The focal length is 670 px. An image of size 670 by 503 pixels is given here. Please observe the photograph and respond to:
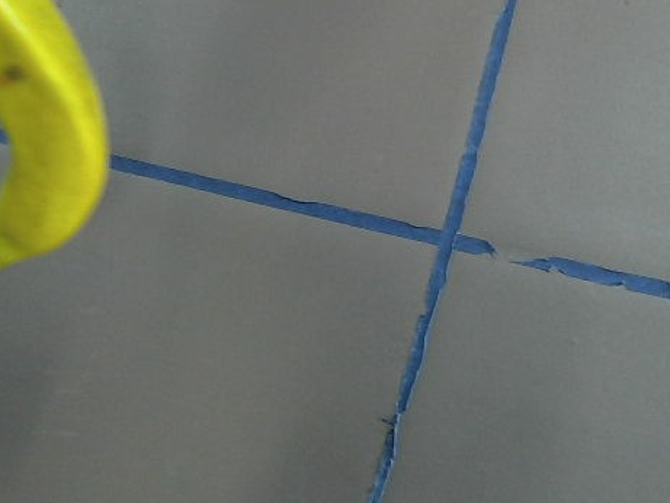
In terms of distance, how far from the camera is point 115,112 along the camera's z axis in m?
0.462

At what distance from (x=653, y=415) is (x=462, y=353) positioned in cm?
10.2

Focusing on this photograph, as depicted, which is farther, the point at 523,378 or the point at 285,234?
the point at 285,234

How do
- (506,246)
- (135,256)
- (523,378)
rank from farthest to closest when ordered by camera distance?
(135,256)
(506,246)
(523,378)

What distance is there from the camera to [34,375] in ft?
1.342

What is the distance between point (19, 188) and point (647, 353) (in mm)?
330

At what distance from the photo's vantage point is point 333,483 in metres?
0.362

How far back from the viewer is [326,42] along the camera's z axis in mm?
455

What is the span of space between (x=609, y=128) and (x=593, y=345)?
0.134m

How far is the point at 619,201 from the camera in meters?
0.388

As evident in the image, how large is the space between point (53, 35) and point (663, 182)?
1.215 ft

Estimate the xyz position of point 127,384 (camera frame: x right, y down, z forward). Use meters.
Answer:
(-0.122, 0.078, 0.398)

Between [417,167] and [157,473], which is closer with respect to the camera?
[157,473]

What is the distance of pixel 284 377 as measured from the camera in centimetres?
38.5

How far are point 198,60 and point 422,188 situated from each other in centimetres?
18.4

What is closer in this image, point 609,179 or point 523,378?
point 523,378

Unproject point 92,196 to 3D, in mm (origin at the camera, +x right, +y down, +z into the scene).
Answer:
(-49, -11, 136)

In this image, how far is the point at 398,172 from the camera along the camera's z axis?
0.416 m

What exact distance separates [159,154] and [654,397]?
33.2cm

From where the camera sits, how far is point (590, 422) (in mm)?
352

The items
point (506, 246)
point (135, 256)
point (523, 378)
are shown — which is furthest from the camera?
point (135, 256)

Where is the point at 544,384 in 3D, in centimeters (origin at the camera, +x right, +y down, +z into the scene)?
(11.3, 7.2, 36.2)

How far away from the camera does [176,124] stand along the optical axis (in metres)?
0.452
